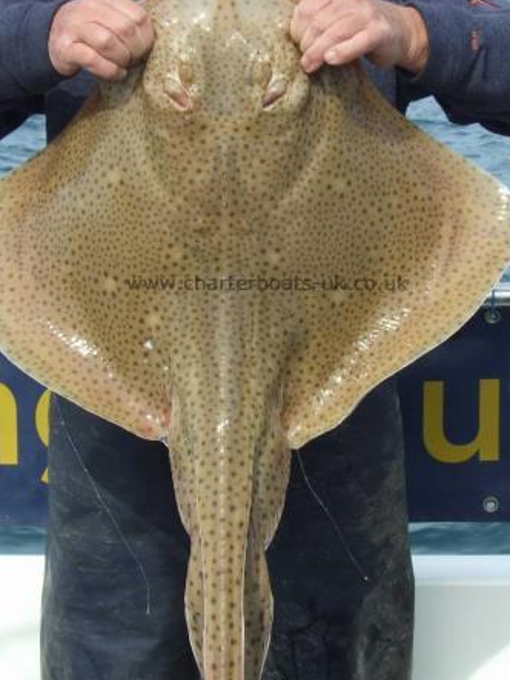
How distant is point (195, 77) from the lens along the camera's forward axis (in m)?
2.61

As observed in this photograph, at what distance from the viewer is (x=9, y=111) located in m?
3.04

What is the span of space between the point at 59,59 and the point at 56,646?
1.17 metres

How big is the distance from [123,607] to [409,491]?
3.57ft

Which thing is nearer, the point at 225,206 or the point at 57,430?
the point at 225,206

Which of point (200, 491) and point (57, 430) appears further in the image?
point (57, 430)

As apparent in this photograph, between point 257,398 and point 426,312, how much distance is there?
33 centimetres

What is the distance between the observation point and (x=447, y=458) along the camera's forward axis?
12.7 feet

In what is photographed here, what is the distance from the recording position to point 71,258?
109 inches

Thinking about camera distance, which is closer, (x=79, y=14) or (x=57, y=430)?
(x=79, y=14)

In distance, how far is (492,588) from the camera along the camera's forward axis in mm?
3727

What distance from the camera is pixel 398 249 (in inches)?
107

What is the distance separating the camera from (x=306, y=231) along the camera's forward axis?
2.67 metres

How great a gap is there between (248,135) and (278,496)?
0.62 m

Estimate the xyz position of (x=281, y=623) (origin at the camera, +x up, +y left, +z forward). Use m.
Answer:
(-0.56, -0.05, 3.07)

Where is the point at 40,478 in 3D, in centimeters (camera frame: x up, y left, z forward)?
(-34, 53, 389)

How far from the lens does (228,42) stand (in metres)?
2.60

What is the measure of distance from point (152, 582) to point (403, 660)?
0.56m

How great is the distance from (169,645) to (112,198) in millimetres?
908

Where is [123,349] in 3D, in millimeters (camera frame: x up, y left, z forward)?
(-16, 231, 2747)

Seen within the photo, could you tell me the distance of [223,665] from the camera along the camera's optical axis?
2529mm
